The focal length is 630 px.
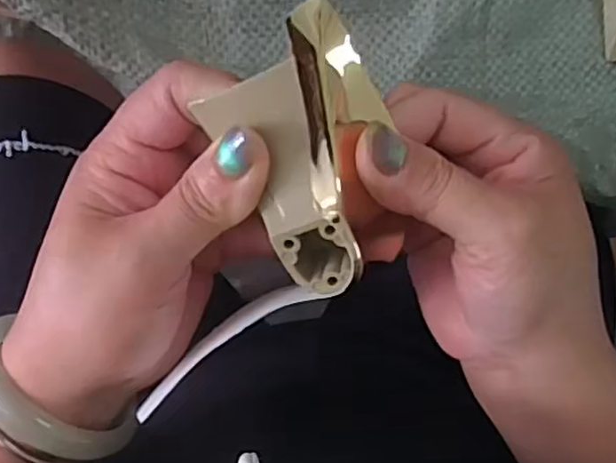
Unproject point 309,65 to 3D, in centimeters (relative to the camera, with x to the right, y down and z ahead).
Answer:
(0.0, -4.7, 19.4)

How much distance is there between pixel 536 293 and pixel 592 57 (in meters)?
0.141

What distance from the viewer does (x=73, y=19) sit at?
0.816 ft

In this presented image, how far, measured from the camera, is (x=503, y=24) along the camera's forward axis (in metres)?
0.287

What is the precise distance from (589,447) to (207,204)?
0.170m

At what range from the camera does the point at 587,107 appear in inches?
11.55

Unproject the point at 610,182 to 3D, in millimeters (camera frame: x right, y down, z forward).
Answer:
(140, -21, 299)

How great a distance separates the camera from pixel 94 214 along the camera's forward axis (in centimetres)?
20.9

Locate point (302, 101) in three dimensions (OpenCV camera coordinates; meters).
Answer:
(-0.002, -0.037, 0.197)

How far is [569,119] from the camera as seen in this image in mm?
291

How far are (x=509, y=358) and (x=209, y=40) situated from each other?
0.577 feet

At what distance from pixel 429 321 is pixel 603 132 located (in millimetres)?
123

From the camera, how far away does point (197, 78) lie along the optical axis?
206mm

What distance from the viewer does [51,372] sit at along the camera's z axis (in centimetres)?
21.3

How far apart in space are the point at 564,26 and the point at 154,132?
192 millimetres

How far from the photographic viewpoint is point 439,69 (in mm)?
282

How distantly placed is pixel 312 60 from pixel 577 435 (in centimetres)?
16.8

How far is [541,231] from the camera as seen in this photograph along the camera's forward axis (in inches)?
8.02
